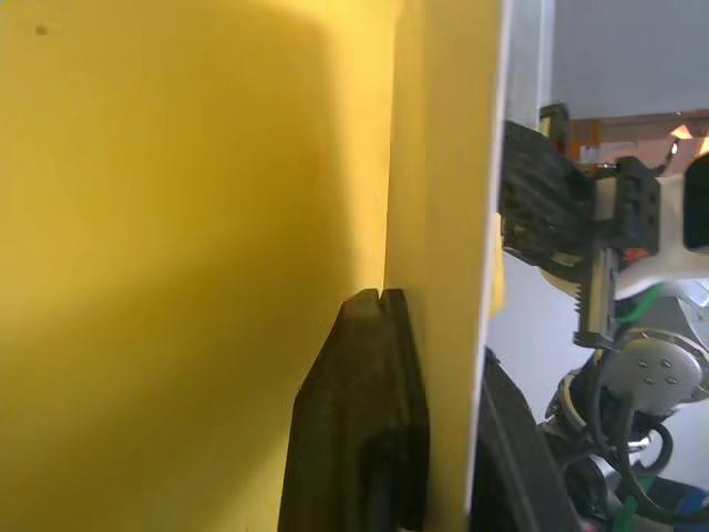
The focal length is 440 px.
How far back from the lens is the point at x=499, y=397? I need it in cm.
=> 6.3
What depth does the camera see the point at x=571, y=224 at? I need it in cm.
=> 17.6
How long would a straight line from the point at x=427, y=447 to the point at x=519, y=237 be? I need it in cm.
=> 15.9
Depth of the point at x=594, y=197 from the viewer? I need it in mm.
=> 180
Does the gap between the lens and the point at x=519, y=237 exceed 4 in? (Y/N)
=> Y
